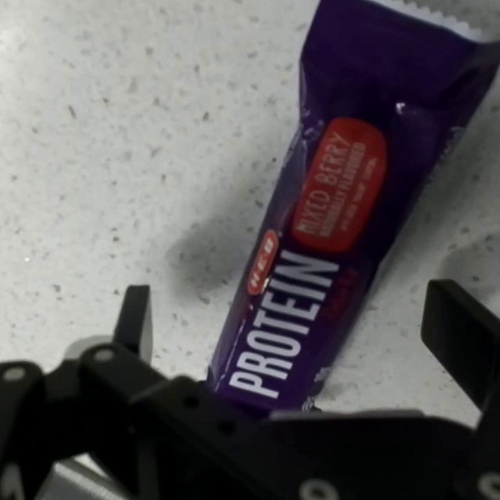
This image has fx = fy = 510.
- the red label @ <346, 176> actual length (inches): 1.4
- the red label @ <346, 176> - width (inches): 0.7
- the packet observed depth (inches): 4.7
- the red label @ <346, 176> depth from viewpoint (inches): 5.2
